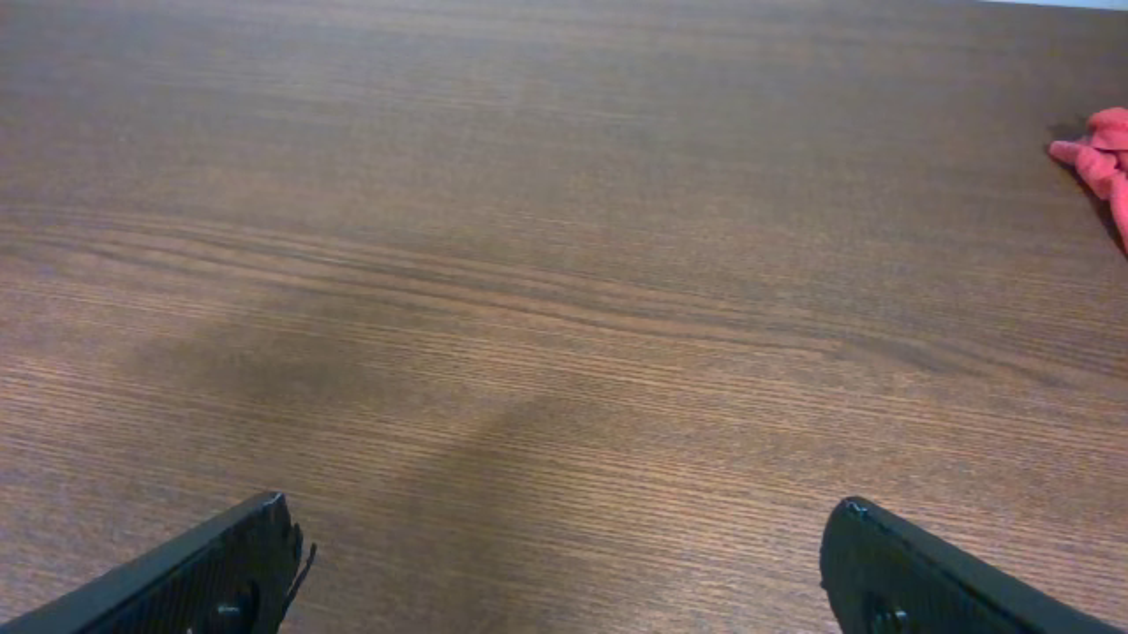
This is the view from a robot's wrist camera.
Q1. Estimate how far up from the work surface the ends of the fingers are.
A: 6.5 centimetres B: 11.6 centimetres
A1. B: 11.6 centimetres

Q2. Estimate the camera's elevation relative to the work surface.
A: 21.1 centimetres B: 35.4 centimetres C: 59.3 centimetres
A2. A: 21.1 centimetres

